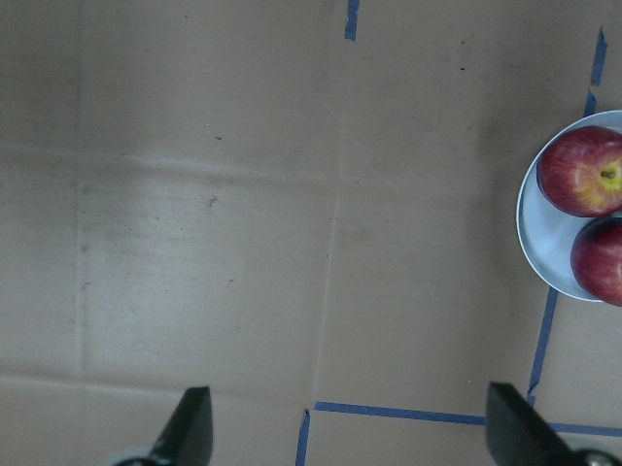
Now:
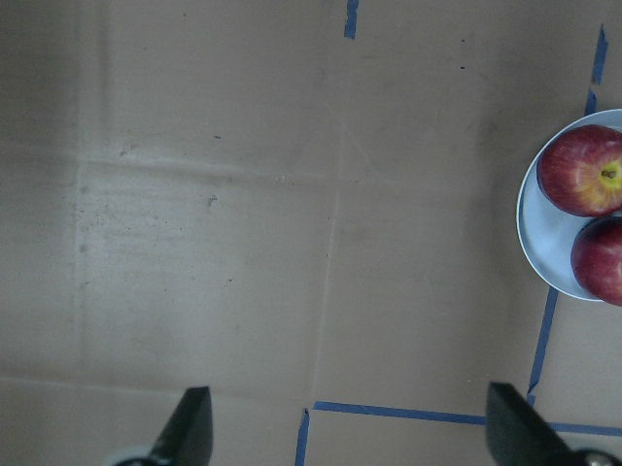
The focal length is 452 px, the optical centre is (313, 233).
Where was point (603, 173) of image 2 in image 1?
[602, 174]
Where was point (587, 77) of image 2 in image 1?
[586, 78]
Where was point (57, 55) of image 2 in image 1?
[59, 57]
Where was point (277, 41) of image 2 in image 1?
[278, 42]
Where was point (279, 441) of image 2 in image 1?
[280, 441]
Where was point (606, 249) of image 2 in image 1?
[606, 250]
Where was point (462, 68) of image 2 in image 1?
[462, 69]
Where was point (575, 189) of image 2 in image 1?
[575, 190]
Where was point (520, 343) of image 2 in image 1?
[520, 343]
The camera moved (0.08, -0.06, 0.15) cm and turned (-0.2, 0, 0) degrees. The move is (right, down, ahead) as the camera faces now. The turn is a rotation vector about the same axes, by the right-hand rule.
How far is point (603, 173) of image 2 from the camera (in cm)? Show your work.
In image 1: (602, 174)
Lens distortion: small
Without the rotation = (602, 174) rotated by (0.2, 0, 0) degrees = (602, 172)
Disparity in x = 602 - 603 = -1 px, too small to triangulate
Estimated depth: about 37.2 cm
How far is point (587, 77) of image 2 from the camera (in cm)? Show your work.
In image 1: (586, 78)
Lens distortion: small
Without the rotation = (586, 78) rotated by (0.2, 0, 0) degrees = (586, 76)
Disparity in x = 586 - 587 = -1 px, too small to triangulate
Estimated depth: about 42.6 cm
